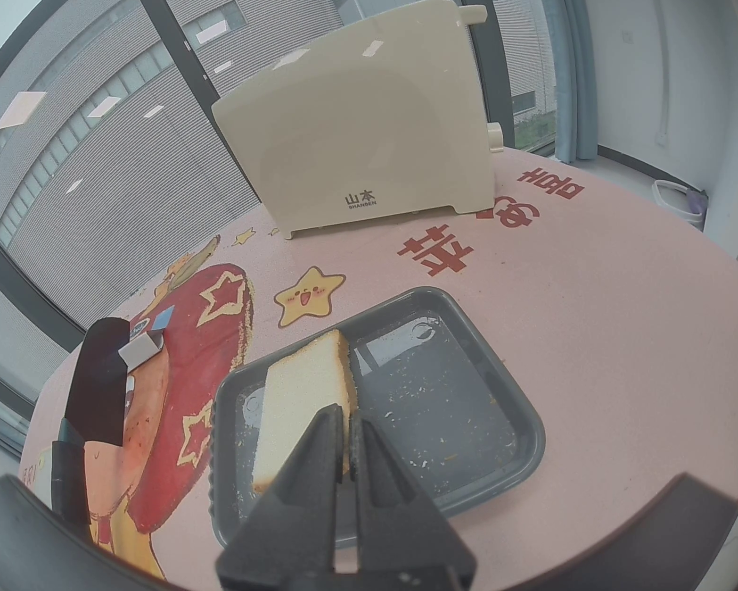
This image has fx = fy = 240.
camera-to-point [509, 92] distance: 42 inches
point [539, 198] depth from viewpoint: 7 inches
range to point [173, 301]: 11 inches
